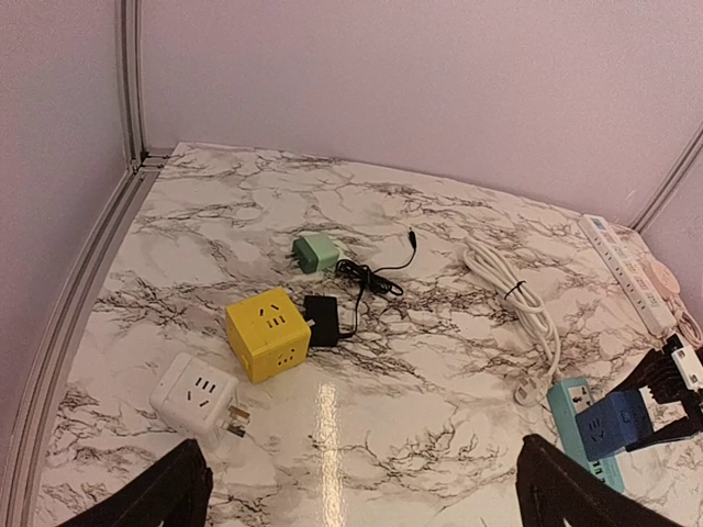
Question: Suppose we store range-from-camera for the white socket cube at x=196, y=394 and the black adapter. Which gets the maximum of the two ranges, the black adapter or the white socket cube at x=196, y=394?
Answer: The black adapter

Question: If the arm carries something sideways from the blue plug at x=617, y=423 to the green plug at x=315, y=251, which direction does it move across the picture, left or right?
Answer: Left

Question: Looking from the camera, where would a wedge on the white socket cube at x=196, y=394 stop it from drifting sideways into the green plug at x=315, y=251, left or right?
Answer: Right

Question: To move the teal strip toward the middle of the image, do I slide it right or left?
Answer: Left

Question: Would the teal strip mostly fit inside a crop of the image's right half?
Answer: Yes

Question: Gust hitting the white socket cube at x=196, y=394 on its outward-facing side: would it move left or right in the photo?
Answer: Right

